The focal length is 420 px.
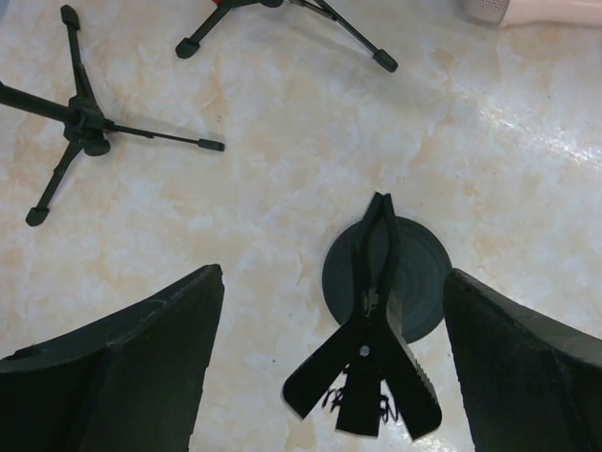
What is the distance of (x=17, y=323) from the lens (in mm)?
442

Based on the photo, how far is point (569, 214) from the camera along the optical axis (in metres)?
0.317

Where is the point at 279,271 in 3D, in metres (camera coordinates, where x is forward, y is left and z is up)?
(0.375, 0.019, -0.040)

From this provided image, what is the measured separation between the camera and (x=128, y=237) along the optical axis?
41.0cm

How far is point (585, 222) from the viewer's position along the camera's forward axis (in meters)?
0.314

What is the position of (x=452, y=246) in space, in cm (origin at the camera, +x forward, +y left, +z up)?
(33.9, -12.7, -1.7)

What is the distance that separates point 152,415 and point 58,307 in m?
0.394

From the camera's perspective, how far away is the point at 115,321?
9.8cm

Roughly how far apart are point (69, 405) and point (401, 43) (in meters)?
0.357

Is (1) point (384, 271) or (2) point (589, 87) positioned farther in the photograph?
(2) point (589, 87)

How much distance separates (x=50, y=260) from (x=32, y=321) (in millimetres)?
67

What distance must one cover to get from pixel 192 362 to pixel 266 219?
0.853 ft

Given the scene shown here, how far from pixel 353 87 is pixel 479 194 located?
141 millimetres

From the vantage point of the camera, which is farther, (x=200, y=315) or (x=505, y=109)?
(x=505, y=109)

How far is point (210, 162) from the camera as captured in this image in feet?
1.279

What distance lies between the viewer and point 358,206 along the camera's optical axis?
358mm

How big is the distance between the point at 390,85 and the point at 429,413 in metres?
0.288

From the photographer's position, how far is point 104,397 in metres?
0.077

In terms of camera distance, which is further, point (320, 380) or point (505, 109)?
point (505, 109)

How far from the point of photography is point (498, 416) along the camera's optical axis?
95mm

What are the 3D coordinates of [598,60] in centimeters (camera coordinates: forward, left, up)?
(31.1, -23.7, 13.1)

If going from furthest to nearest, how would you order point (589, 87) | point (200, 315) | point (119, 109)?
point (119, 109)
point (589, 87)
point (200, 315)

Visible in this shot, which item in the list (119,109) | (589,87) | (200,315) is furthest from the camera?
(119,109)
